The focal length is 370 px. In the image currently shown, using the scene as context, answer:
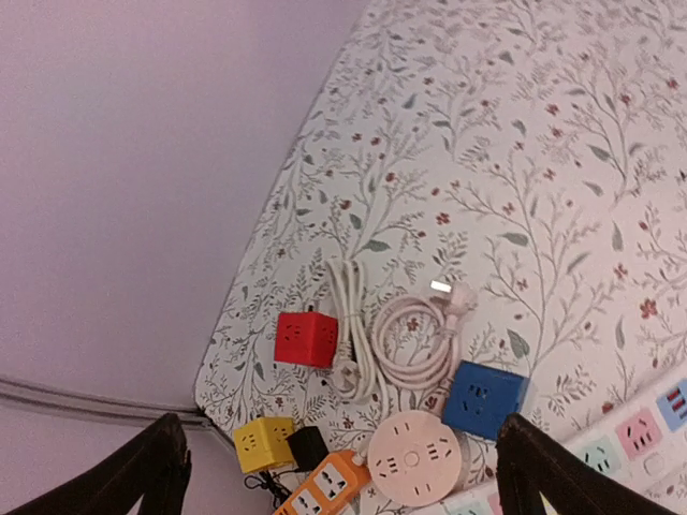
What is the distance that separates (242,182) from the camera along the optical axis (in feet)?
1.900

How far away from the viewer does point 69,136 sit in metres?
0.362

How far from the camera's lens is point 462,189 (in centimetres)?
41.4

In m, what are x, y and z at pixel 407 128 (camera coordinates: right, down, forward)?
(0.095, -0.176, 0.495)

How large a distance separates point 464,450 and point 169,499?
0.973 ft

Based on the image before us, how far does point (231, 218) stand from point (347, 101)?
0.913ft

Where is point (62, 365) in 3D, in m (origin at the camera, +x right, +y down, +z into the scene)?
(-0.395, 0.161, 0.400)

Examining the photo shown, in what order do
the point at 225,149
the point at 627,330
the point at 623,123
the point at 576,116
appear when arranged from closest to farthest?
the point at 627,330
the point at 623,123
the point at 576,116
the point at 225,149

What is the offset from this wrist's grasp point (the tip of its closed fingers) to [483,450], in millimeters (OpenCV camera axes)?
(138, 139, 209)

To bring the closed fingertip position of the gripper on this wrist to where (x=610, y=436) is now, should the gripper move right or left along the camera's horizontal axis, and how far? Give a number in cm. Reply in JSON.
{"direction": "right", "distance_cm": 22.0}

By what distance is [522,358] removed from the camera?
0.313 metres

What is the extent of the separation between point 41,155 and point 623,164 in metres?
0.675

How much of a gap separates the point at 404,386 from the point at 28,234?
491 millimetres

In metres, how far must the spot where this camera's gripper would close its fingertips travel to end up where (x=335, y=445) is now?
0.348

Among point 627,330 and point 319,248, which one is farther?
point 319,248

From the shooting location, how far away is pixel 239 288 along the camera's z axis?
1.929 ft

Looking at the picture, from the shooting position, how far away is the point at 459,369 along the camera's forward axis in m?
0.291

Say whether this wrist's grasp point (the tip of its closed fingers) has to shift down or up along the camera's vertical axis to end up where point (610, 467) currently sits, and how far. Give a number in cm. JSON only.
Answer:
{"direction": "down", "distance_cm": 12.3}

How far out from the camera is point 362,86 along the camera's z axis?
586 millimetres

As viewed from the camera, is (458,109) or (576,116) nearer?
(576,116)

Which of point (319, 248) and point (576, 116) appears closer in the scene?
point (576, 116)

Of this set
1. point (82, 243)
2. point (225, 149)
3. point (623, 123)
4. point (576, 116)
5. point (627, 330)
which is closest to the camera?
point (627, 330)

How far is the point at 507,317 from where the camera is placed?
0.336 meters

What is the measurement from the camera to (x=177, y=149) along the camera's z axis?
1.583 feet

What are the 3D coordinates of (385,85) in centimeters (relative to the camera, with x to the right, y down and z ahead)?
(7.3, -27.1, 55.1)

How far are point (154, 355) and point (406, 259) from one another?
1.356 feet

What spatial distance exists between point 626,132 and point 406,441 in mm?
408
